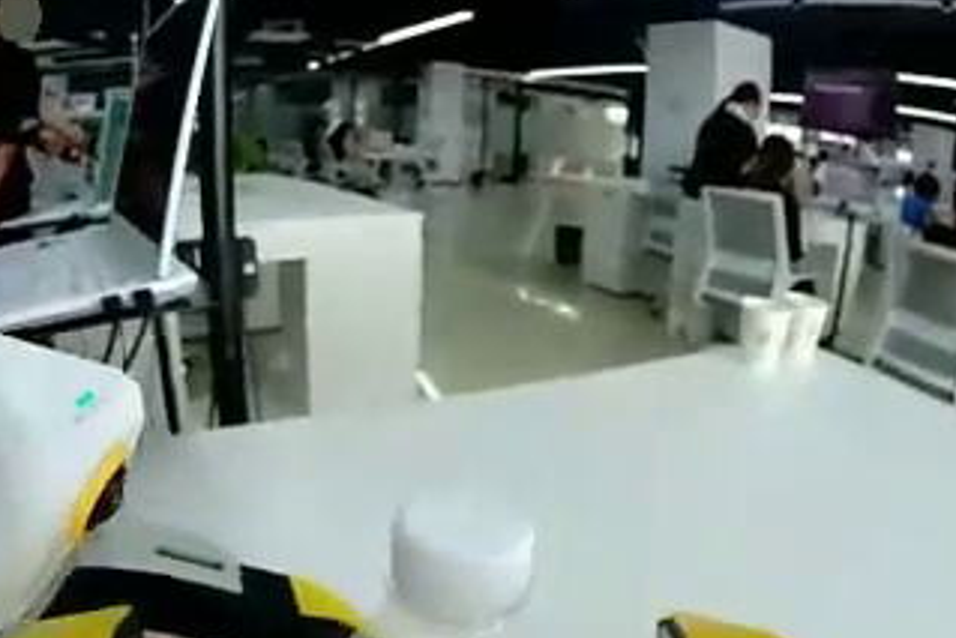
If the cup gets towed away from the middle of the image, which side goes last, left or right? left
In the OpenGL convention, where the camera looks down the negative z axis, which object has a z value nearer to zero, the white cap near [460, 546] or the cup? the white cap
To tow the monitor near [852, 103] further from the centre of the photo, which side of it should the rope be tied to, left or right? right
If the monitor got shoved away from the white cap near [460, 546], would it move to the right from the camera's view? yes
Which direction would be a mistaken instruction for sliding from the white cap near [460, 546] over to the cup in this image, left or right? left
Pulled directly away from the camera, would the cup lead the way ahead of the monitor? no
